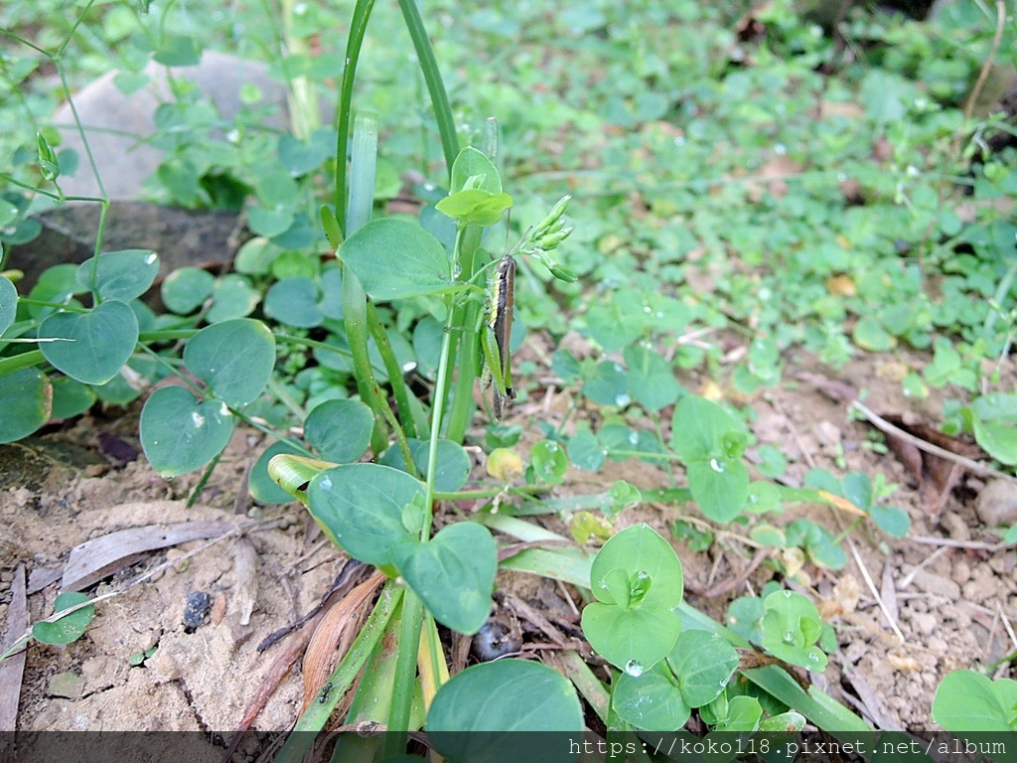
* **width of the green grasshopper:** 0.5 centimetres
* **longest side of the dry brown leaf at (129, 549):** 3.7 centimetres
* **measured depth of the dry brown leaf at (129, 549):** 19.2 centimetres
